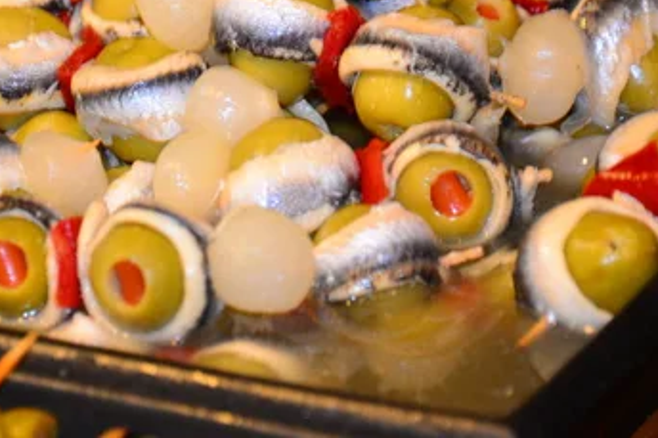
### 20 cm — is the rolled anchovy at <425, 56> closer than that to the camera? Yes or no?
No

